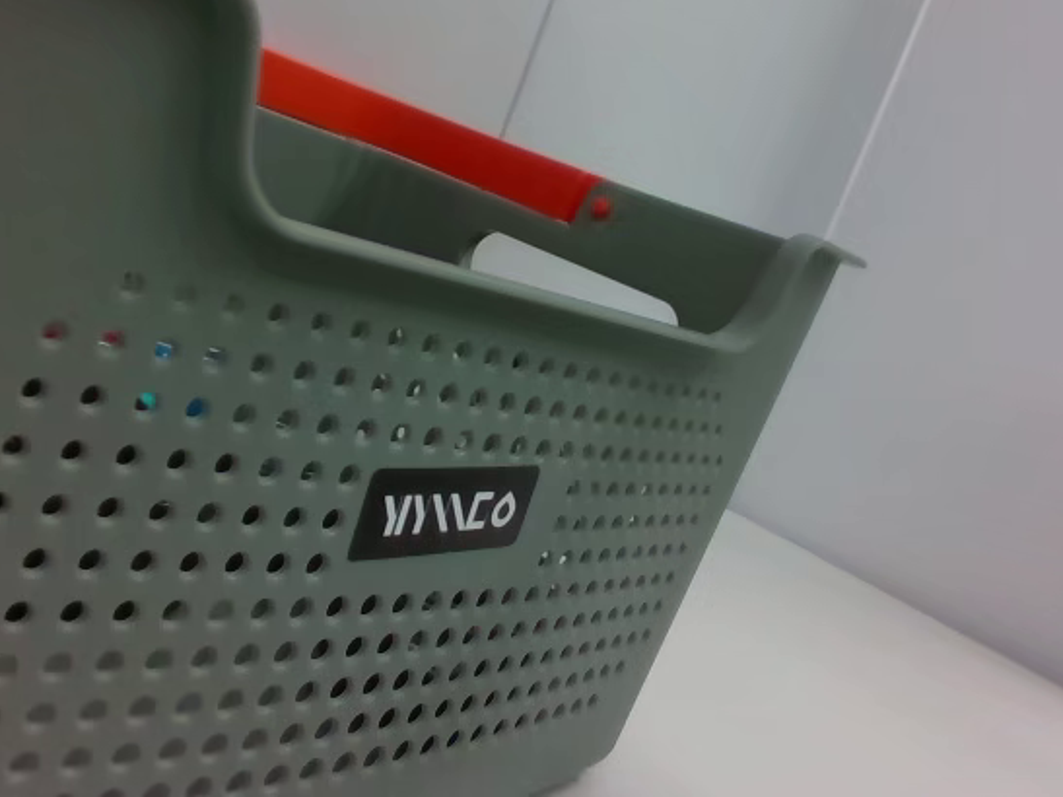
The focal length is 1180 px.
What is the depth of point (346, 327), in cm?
23.0
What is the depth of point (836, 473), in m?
0.89
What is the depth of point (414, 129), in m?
0.53
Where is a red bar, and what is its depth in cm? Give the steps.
Position in the image: (430, 137)
Opposite edges: (414, 162), (433, 115)
Apparent size = √((433 - 414)² + (162 - 115)²) = 51 px
Real size ≈ 2.3 cm
Distance = focal length × real size / apparent size = 1180 × 2.3 / 51 = 53.2 cm
